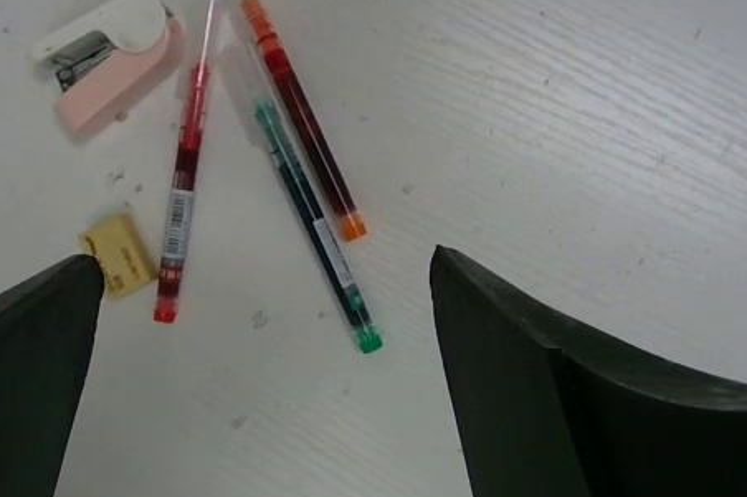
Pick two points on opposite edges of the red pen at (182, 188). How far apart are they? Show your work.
True size ≈ 14.0 cm
Opposite edges: (164, 323), (208, 4)
Size in pixels = sqrt((208 - 164)^2 + (323 - 4)^2) = 322 px
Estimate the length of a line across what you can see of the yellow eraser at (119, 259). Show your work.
True size ≈ 3.3 cm
Opposite edges: (101, 222), (135, 290)
Size in pixels = sqrt((135 - 101)^2 + (290 - 222)^2) = 76 px
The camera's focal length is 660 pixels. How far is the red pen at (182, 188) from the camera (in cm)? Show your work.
Depth = focal length * true size / size in pixels = 660 * 14.0 / 322 = 28.7 cm
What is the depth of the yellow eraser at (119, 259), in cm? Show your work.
Depth = focal length * true size / size in pixels = 660 * 3.3 / 76 = 28.7 cm
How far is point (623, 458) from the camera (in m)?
0.06
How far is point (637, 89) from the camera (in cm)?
26.1
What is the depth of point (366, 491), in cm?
27.5
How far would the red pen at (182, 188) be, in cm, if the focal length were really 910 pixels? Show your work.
Depth = focal length * true size / size in pixels = 910 * 14.0 / 322 = 39.6 cm
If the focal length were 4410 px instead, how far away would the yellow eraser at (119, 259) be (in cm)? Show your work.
Depth = focal length * true size / size in pixels = 4410 * 3.3 / 76 = 191.5 cm
